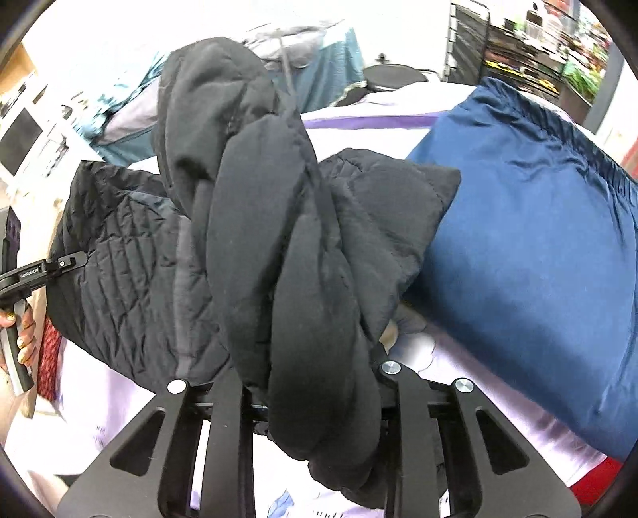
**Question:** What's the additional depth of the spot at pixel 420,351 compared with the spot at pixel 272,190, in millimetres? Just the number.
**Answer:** 138

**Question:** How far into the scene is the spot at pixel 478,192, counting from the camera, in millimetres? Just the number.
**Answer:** 160

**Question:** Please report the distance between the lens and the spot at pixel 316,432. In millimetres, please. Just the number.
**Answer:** 66

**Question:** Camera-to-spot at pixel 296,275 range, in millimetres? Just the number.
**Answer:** 66

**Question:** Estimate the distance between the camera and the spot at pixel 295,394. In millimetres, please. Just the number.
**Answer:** 63

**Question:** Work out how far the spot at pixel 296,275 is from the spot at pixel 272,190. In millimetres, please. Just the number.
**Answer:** 26

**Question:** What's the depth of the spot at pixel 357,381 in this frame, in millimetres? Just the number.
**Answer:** 67

